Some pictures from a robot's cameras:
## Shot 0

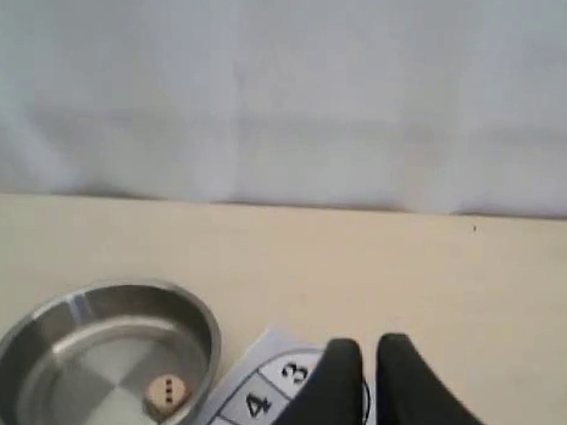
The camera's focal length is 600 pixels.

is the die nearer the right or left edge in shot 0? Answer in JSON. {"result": "left"}
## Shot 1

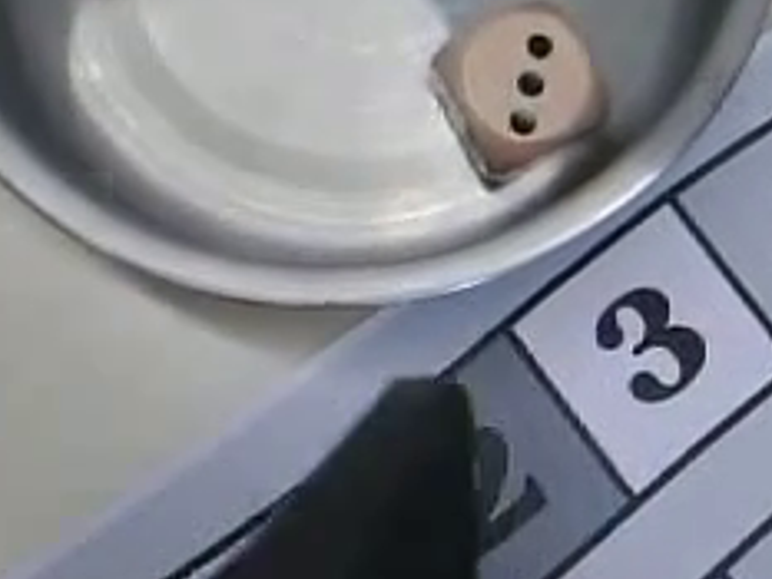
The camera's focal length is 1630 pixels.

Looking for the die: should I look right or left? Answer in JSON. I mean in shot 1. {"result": "right"}
